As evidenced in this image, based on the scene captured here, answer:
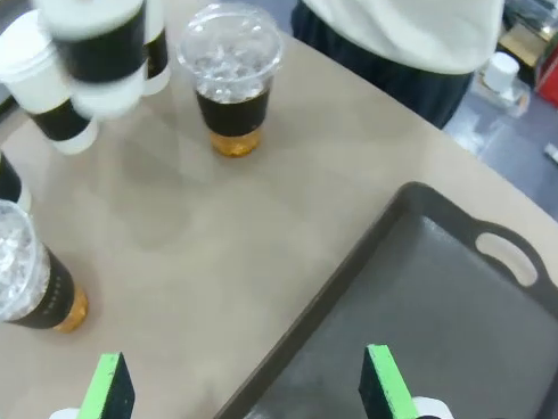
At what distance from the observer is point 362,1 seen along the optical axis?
51.1 cm

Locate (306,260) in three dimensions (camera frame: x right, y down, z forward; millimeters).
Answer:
(28, 51, 409)

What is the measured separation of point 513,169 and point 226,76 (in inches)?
65.22

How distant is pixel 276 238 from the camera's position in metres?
0.417

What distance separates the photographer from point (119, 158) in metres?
0.452

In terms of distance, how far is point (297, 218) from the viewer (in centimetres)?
42.9

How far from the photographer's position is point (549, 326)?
383mm

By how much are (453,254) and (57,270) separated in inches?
15.23

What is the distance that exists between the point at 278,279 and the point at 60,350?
23.2 cm

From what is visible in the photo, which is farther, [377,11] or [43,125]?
[377,11]

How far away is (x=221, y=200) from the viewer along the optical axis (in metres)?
0.433

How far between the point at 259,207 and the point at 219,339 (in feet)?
0.469

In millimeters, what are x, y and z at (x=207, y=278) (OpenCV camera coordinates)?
(-70, 67, 395)

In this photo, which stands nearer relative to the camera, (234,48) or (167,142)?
(234,48)

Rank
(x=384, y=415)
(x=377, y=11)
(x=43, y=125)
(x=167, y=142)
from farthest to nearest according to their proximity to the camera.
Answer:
1. (x=377, y=11)
2. (x=167, y=142)
3. (x=43, y=125)
4. (x=384, y=415)

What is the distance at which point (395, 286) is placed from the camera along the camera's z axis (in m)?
0.397

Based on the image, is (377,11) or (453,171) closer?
(453,171)

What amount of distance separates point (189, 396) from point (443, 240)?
0.306 metres

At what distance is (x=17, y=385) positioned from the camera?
0.331 m

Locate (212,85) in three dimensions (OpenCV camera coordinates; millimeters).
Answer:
(-56, -104, 334)

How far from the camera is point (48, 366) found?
1.130 ft

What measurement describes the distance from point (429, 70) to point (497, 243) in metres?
0.285

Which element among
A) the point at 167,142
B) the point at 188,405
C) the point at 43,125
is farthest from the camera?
the point at 167,142
